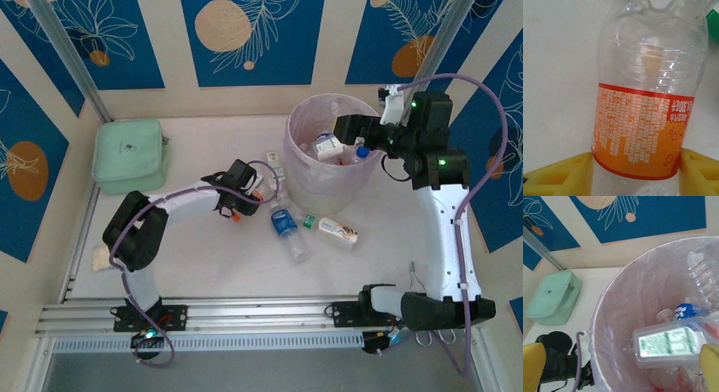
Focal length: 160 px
Give the lateral move that would center the gripper on the orange label seen at (x=644, y=124). Answer in mm.
4 mm to the right, more or less.
Up or down, going by the wrist camera, to point the end effector at the orange label seen at (x=644, y=124)?
Shift up.
